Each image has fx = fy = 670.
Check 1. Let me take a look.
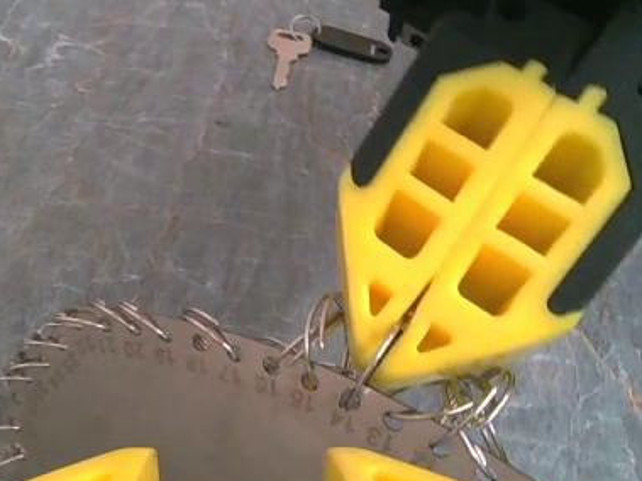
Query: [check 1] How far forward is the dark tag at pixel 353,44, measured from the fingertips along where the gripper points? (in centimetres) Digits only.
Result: 33.0
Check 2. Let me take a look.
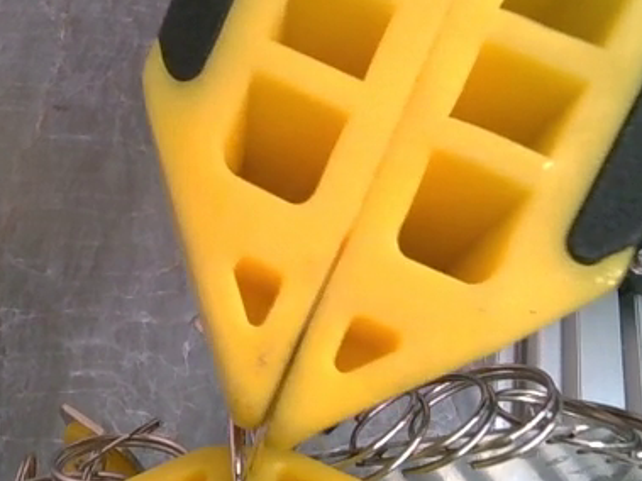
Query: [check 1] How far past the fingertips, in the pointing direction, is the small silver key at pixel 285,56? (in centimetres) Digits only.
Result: 31.6
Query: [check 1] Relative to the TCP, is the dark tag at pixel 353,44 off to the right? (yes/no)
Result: yes
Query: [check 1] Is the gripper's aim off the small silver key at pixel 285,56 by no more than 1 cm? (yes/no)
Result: no
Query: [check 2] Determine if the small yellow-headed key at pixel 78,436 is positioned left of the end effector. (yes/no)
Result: yes
